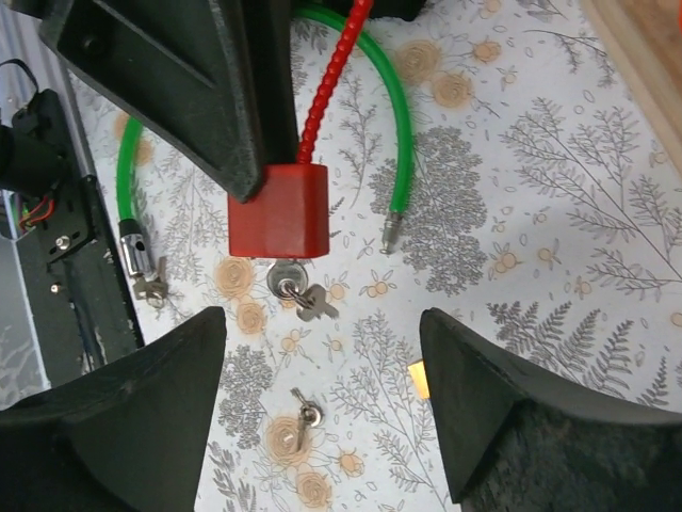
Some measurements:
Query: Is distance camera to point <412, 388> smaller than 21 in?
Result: yes
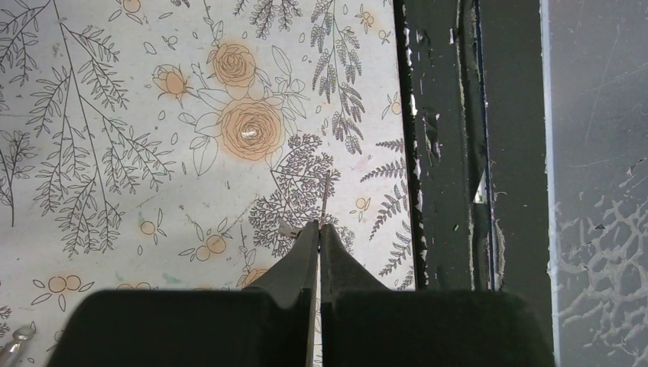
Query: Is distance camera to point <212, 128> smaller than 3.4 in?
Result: no
